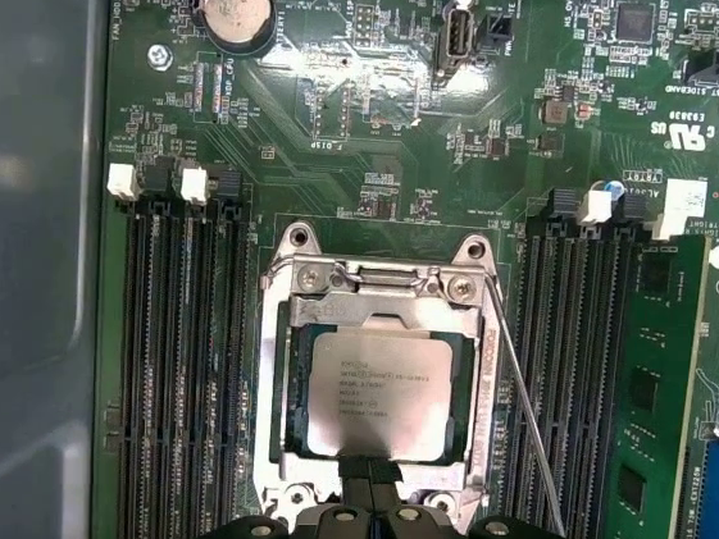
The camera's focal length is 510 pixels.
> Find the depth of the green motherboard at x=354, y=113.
Somewhere near 16.1 centimetres.
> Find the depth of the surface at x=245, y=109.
Somewhere near 15.9 centimetres.
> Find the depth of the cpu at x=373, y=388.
Somewhere near 15.7 centimetres.
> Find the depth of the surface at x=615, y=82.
Somewhere near 16.5 centimetres.
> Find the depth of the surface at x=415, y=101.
Somewhere near 16.2 centimetres.
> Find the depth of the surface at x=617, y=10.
Somewhere near 16.5 centimetres.
